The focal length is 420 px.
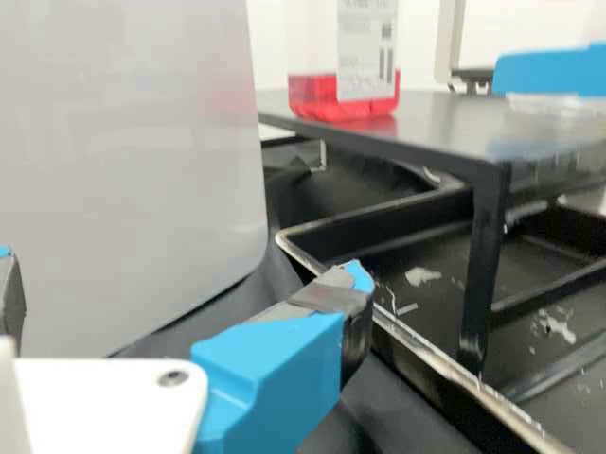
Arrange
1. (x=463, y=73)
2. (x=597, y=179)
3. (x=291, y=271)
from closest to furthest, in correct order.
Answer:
(x=597, y=179)
(x=291, y=271)
(x=463, y=73)

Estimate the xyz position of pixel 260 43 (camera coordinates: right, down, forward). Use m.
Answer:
(-0.071, -0.329, 0.755)

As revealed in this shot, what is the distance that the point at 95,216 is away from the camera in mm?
259

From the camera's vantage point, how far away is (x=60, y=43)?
0.225m

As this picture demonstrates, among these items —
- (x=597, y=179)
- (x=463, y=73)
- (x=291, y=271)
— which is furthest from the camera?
(x=463, y=73)

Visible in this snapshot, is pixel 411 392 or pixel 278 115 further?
pixel 278 115

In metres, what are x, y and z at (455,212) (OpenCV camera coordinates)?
(0.178, -0.019, 0.489)

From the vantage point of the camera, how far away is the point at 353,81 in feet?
1.012

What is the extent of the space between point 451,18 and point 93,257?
54.6cm

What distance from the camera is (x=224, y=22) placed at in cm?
30.4

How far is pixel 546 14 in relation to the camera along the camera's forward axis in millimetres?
558

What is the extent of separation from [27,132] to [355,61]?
8.25 inches

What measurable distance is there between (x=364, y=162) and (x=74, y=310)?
21.66 inches

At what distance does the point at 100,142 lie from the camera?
252mm

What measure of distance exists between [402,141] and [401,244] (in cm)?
23.5

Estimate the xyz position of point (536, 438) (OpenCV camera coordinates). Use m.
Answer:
(0.100, 0.089, 0.183)

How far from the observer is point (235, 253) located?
0.361 m

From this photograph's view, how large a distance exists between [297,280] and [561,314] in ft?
0.660

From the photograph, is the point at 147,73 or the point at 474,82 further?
the point at 474,82

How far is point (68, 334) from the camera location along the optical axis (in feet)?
0.863

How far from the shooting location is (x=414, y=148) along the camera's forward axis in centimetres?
22.3

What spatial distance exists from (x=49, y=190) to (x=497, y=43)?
0.631 meters

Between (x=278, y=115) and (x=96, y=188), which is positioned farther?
(x=278, y=115)
